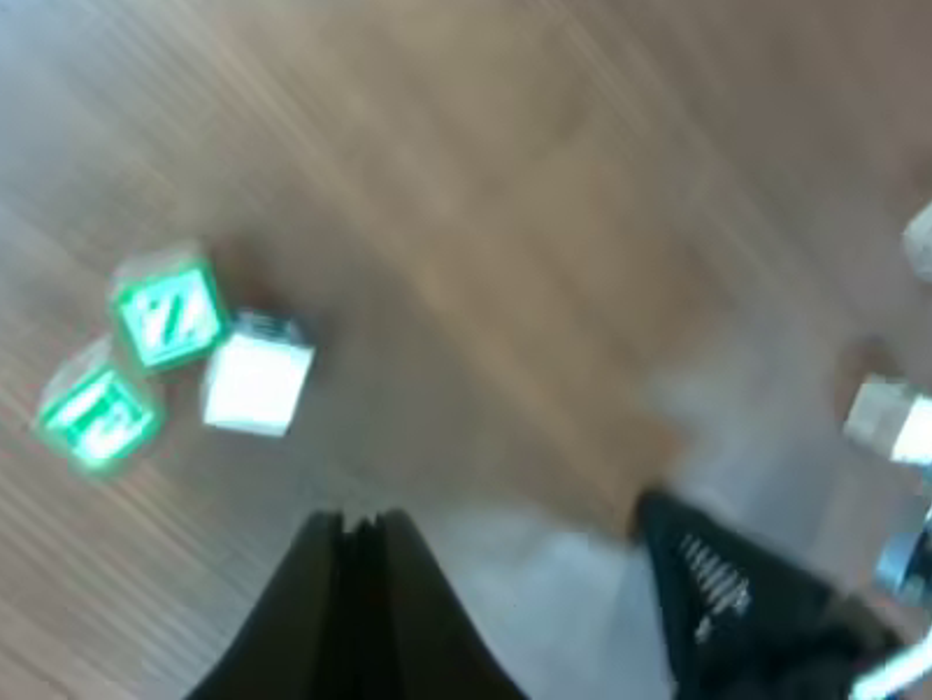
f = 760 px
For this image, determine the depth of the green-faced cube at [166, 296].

0.244 metres

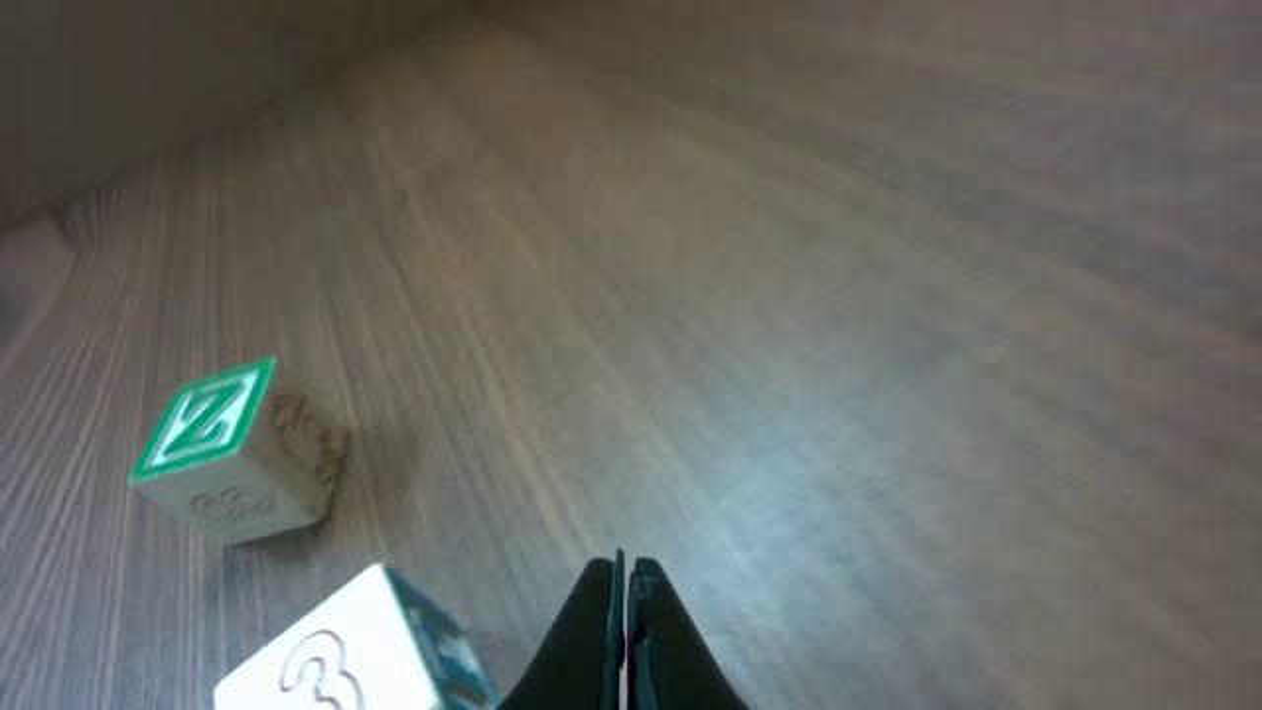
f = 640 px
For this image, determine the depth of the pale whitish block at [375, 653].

0.092 metres

